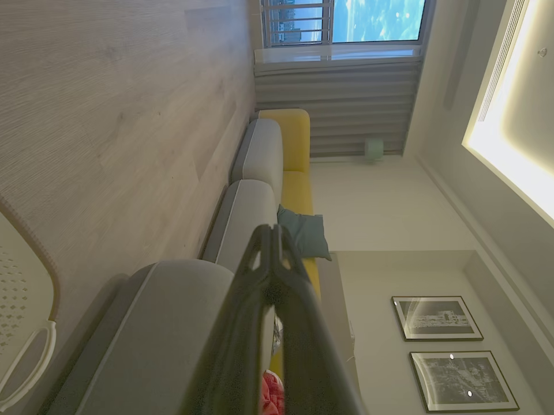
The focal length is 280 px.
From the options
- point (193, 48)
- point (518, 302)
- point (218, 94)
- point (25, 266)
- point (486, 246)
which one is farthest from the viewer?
point (486, 246)

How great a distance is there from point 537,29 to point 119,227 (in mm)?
3697

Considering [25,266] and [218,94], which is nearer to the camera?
[25,266]

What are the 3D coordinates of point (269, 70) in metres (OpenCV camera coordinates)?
(-0.092, -1.649, 3.310)

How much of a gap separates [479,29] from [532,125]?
1.170 metres

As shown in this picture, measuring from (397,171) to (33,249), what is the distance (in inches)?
148.59

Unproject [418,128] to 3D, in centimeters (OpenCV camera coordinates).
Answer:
(183.2, -103.6, 359.7)

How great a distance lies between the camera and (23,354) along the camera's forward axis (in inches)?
14.19

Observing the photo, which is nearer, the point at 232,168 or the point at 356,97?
the point at 232,168

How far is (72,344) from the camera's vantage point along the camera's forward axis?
0.599m

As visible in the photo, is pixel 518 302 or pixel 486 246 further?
pixel 486 246

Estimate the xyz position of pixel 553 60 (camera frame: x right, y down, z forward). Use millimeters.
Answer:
(2418, -1290, 2279)

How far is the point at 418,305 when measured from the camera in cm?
236.6

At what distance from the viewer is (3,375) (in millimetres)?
338

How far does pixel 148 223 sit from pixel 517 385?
8.390ft

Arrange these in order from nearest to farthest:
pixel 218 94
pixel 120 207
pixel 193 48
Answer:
pixel 120 207
pixel 193 48
pixel 218 94

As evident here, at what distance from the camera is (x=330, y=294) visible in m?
2.118

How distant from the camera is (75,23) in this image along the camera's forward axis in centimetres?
61.8

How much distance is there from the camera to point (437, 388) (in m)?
1.855

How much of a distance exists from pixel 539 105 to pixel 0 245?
359.9 centimetres

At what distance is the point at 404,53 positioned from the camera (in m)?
3.183

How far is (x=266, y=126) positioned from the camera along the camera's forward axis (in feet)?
8.634

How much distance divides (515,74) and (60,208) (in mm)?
3781
